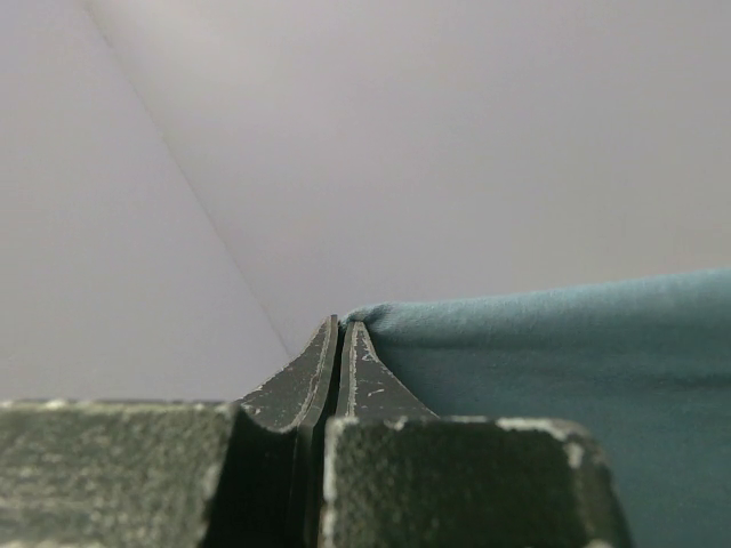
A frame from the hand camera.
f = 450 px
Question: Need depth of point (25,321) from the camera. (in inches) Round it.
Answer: 16 in, roughly.

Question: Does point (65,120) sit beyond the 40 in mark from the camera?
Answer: no

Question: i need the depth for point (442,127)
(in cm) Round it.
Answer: Estimated at 64 cm.

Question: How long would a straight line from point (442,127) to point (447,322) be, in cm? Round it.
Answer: Roughly 55 cm.

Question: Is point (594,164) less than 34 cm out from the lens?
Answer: no

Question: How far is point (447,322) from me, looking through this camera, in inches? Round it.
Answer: It's about 6 in away.

